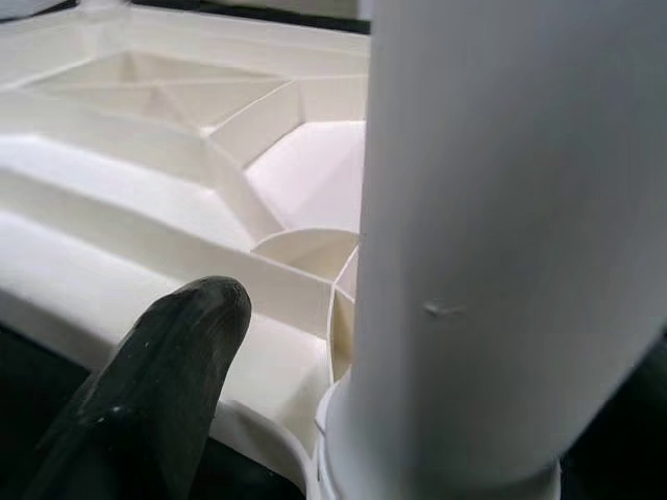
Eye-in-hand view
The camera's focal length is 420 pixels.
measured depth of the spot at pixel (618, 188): 4 centimeters
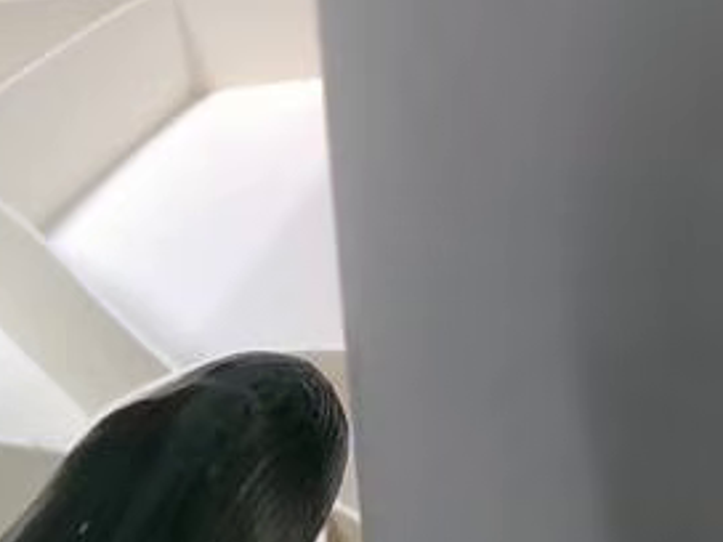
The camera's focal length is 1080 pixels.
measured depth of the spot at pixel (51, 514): 7 centimeters
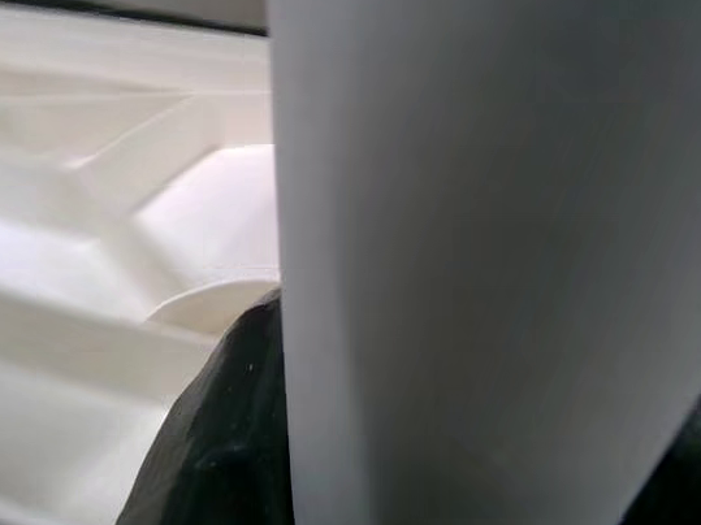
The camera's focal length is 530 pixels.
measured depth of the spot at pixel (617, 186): 5 centimeters
